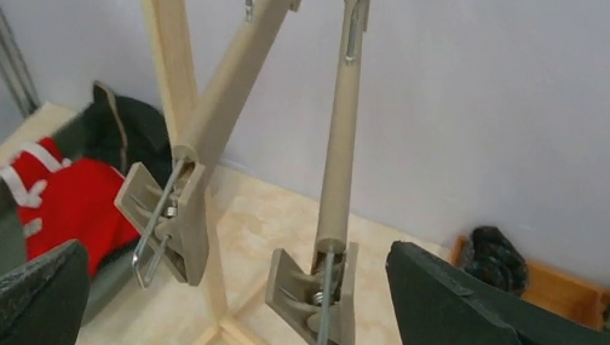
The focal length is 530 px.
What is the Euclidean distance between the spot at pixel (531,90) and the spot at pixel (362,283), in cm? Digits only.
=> 31.8
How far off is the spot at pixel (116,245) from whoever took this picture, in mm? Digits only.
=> 704
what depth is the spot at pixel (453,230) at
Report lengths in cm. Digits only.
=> 72.8
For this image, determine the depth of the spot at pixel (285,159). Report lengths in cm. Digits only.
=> 77.1
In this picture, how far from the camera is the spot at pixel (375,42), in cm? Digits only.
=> 57.8
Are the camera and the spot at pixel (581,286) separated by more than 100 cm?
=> No.
